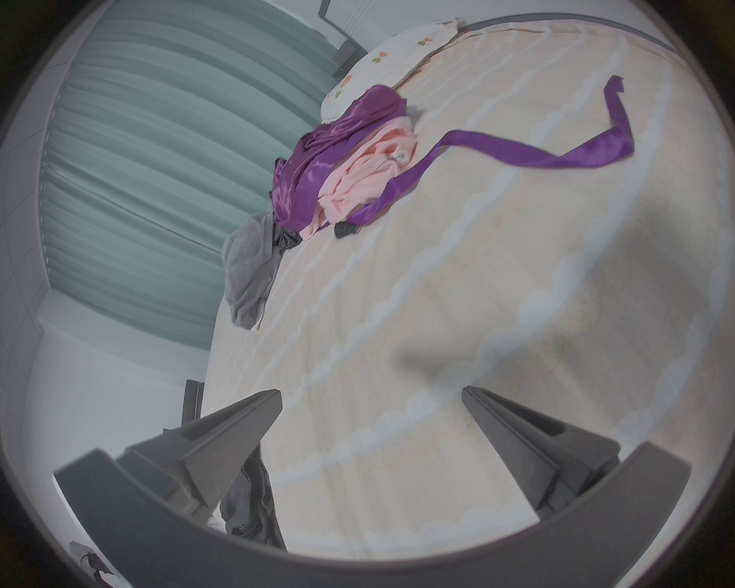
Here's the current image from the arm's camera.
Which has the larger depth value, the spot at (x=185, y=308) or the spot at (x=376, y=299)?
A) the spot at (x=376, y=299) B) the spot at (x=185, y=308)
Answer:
B)
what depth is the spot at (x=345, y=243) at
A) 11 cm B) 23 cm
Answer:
B)
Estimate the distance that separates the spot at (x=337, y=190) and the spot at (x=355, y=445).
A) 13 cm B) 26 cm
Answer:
B)
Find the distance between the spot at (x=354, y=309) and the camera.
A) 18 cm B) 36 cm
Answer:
A)
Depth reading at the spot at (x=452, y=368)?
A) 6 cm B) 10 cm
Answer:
B)
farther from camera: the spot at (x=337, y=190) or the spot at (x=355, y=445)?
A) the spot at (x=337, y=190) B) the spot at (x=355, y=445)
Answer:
A)
